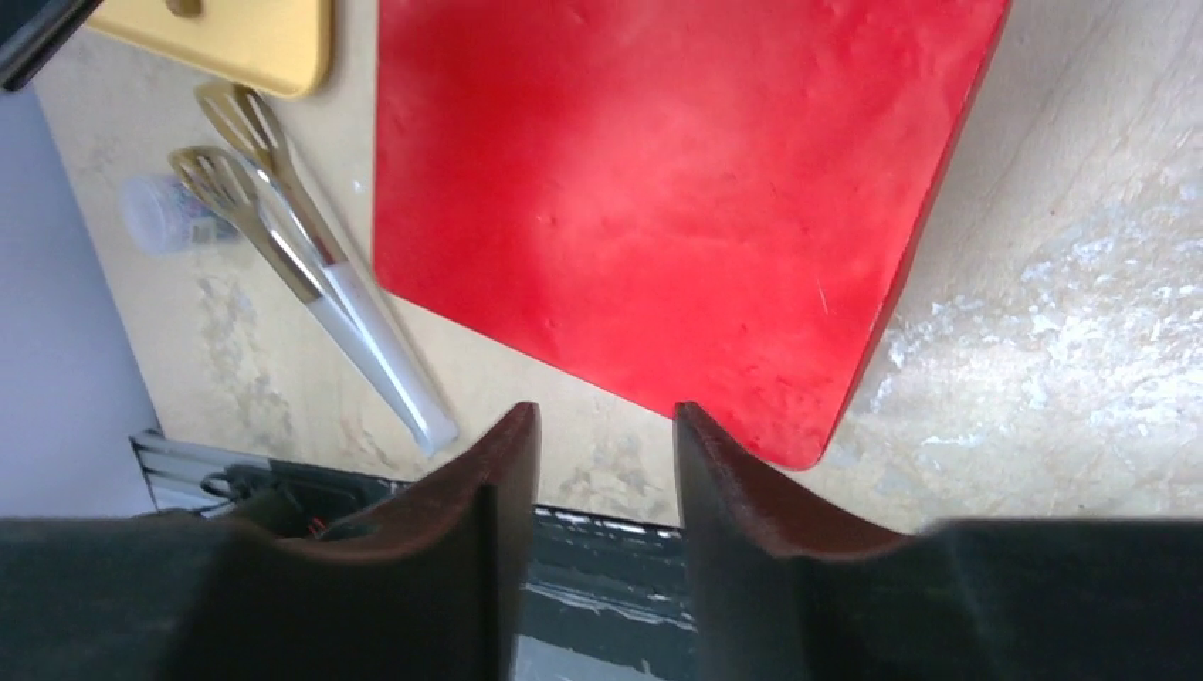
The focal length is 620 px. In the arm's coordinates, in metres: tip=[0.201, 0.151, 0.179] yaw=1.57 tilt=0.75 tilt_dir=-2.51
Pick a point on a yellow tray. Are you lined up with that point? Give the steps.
Yellow tray: at (257, 41)
Going straight down, the gripper lands at: (740, 317)
Gap right in the image ≈ -0.361 m
Gap up in the image ≈ 0.132 m
Image right, in the arm's axes = (cos(yaw), sin(yaw)) = (cos(1.57), sin(1.57)) = (0.001, 1.000)
Image up, in the arm's axes = (-sin(yaw), cos(yaw)) = (-1.000, 0.001)
Move = gap right × image right + gap up × image up = -0.361 × (0.001, 1.000) + 0.132 × (-1.000, 0.001) = (-0.132, -0.361) m
New position = tip + move = (0.201, 0.151) + (-0.132, -0.361) = (0.069, -0.210) m
Distance to move = √((-0.132)² + (-0.361)²) = 0.384 m
Lined up (within 0.02 m)? 0.384 ≥ 0.02, so no
